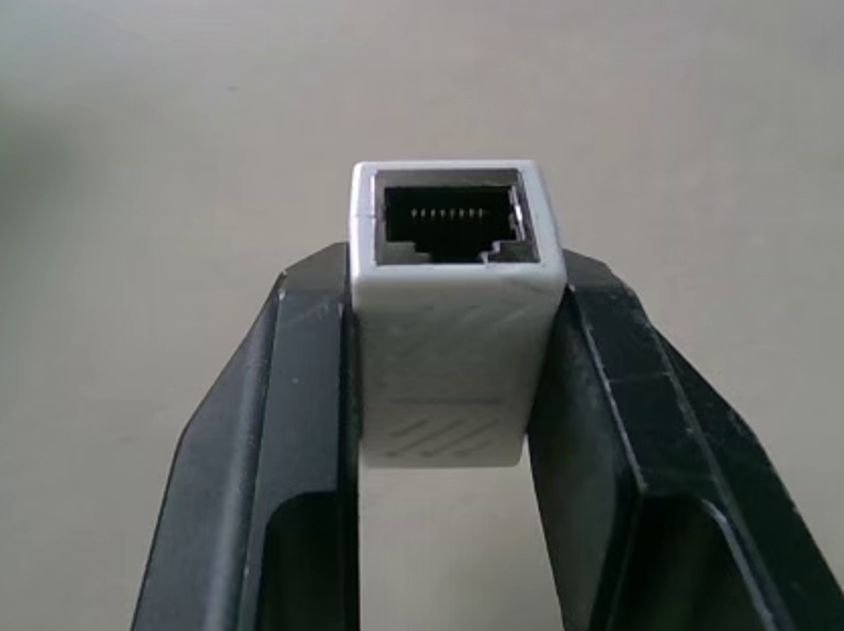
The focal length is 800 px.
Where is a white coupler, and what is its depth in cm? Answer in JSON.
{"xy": [454, 269], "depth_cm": 7.6}
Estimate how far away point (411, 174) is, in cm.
8.1
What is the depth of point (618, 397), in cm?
6.6
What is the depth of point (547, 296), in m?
0.076
